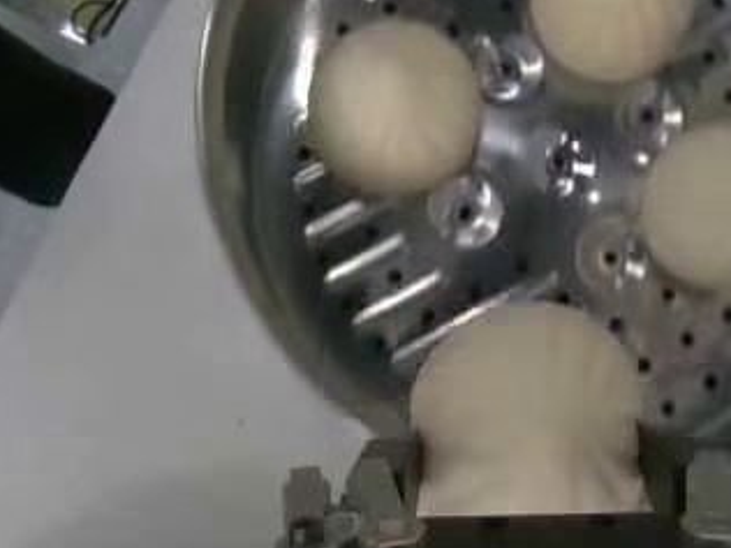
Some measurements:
1. I'd like to know how much farther point x=230, y=523 is than point x=461, y=364 from where the camera is.
A. 25.5 centimetres
B. 11.8 centimetres
A
2. At what distance from the camera does point x=709, y=271 appear?
A. 122.1 centimetres
B. 61.7 centimetres
C. 31.2 centimetres
C
3. How far do you reckon point x=709, y=271 is from point x=611, y=54?
A. 90.9 centimetres
B. 44.7 centimetres
C. 10.8 centimetres
D. 22.0 centimetres
C
4. Can you tell how far point x=17, y=375 is from the camera?
A. 25.9 centimetres
B. 71.2 centimetres
C. 36.3 centimetres
D. 50.8 centimetres
D
5. Has point x=26, y=424 got more than 120 centimetres of space between it and the camera?
A. Yes
B. No
B
6. how far is point x=230, y=523 from point x=26, y=424 in real life
A. 6.9 centimetres
B. 13.6 centimetres
C. 26.8 centimetres
B
